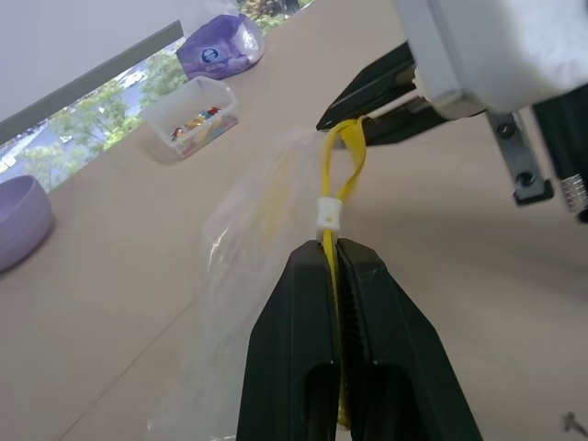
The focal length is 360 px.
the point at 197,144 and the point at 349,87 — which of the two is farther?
the point at 197,144

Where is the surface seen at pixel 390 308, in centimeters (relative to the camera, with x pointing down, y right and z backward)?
(1.6, 1.7, -6.6)

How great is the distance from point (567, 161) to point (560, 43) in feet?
0.20

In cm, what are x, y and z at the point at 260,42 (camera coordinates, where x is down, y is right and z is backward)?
(-25.3, -4.8, -51.1)

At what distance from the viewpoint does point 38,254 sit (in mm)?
373

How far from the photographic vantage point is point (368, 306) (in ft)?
0.22

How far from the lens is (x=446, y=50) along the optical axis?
80 mm

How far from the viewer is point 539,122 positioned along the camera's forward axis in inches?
4.73

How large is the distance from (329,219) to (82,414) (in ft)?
0.69

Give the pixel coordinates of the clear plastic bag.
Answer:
(253, 229)

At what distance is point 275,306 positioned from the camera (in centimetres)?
7.1

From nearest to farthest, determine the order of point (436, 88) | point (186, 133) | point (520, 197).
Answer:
point (436, 88) → point (520, 197) → point (186, 133)

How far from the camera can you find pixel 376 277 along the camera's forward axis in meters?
0.07

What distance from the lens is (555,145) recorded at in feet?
0.39

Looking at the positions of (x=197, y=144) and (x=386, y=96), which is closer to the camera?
(x=386, y=96)

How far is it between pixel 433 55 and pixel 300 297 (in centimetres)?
6.2

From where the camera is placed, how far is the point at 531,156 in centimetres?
12.7

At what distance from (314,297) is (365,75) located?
107mm
